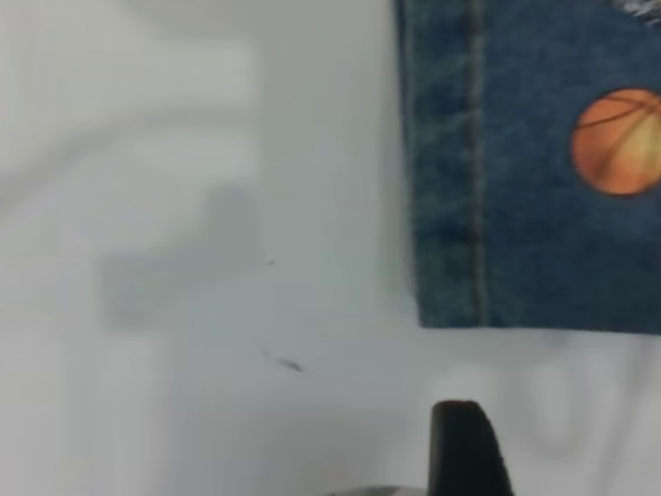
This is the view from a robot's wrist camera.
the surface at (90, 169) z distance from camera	21.0 centimetres.
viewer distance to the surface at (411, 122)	20.8 centimetres.
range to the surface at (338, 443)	22.3 centimetres.
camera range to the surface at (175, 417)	22.1 centimetres.
